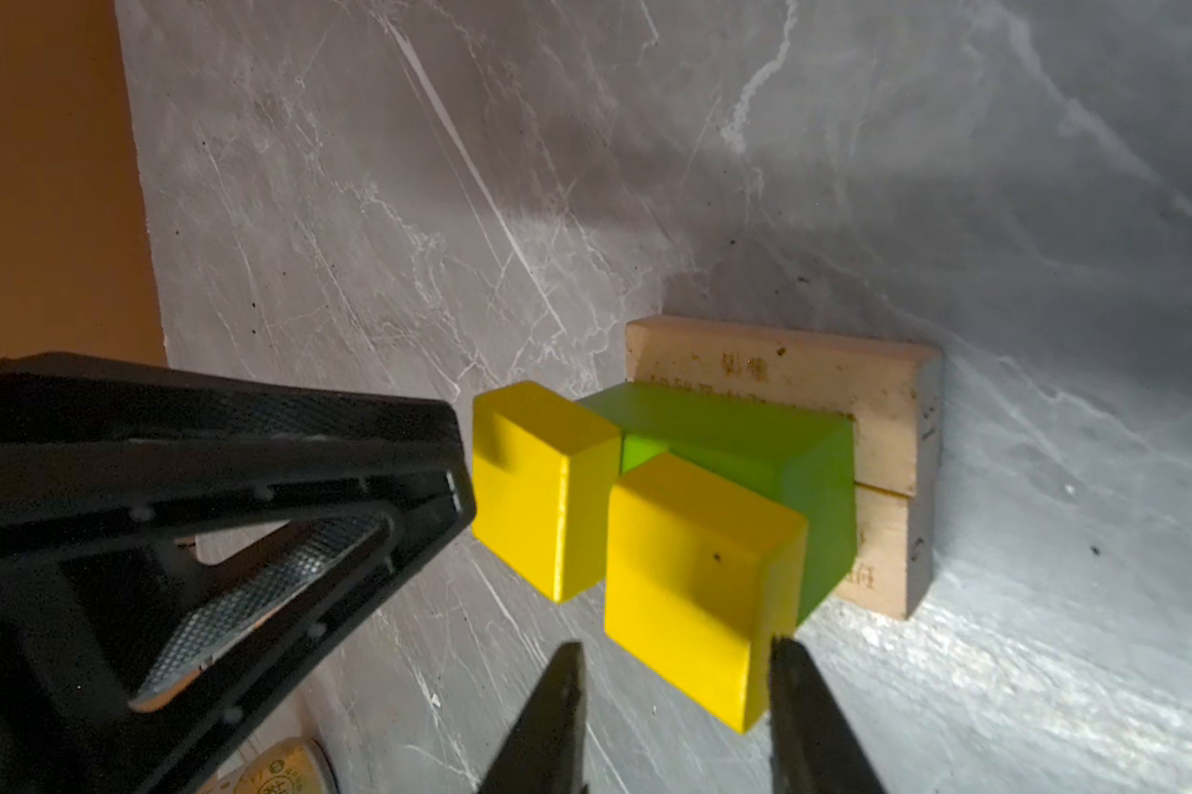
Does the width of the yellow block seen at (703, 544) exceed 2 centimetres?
yes
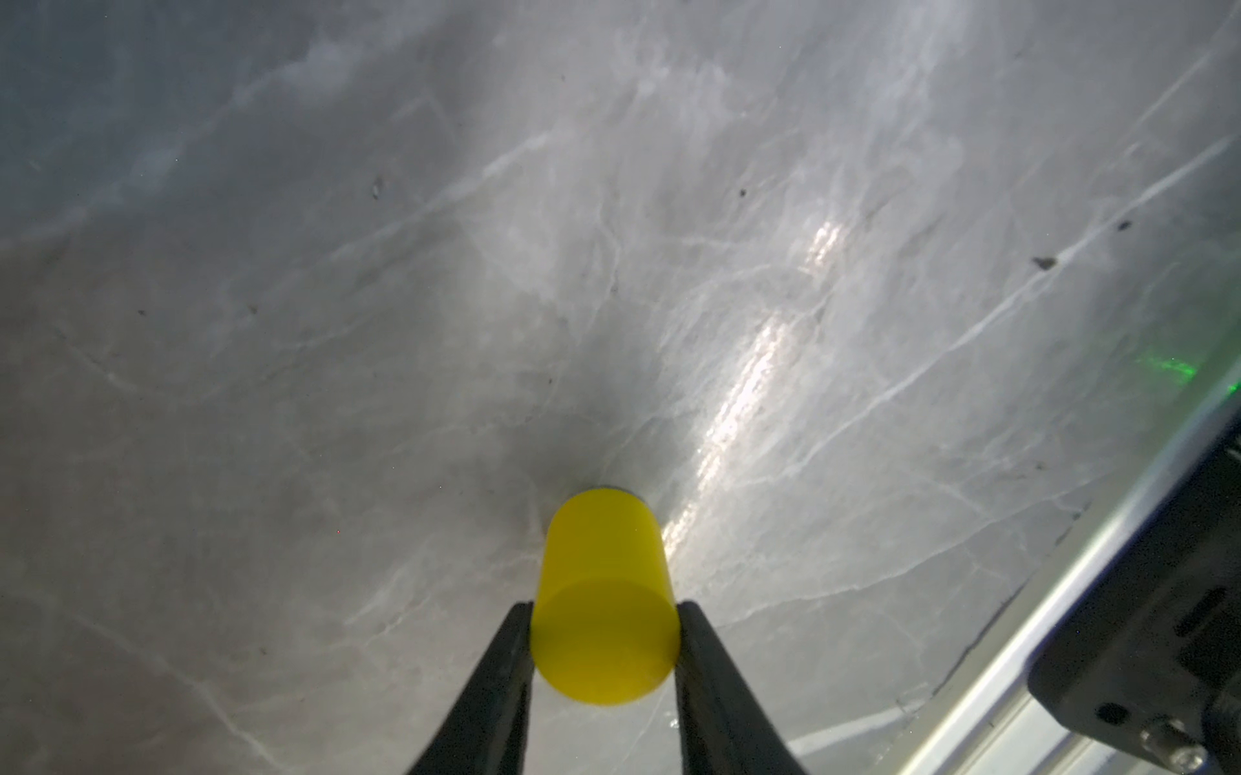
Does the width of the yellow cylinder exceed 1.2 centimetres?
yes
